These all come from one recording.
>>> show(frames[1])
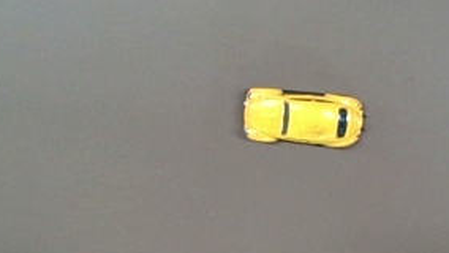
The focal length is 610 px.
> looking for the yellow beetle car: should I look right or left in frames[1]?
right
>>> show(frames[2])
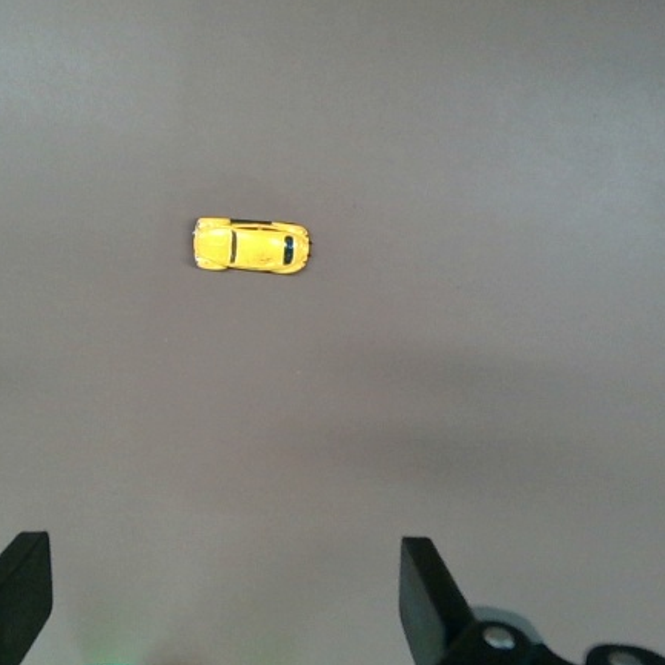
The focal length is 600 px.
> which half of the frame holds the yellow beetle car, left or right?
left
